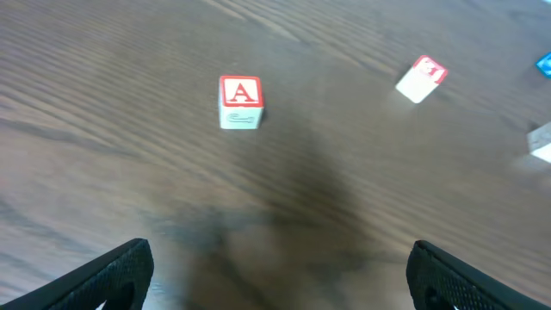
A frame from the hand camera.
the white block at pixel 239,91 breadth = 3 cm
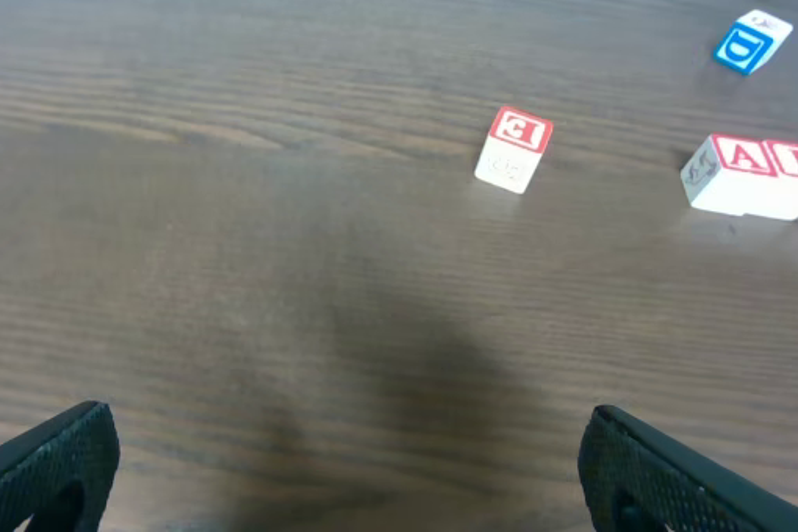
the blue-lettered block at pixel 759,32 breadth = 3 cm
